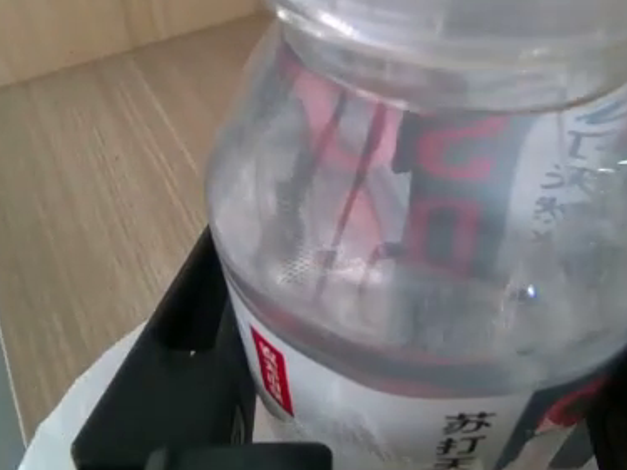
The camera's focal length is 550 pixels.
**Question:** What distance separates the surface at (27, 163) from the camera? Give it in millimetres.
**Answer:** It's roughly 360 mm from the lens.

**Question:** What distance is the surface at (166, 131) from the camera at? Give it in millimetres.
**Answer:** Around 373 mm.

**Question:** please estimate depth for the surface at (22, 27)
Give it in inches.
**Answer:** 16 in, roughly.

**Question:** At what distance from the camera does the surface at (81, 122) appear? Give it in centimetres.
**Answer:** Depth: 38 cm.

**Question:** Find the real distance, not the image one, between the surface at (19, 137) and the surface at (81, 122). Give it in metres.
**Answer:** Roughly 0.04 m in a straight line.

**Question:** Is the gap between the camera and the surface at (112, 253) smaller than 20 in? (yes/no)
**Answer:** Yes.

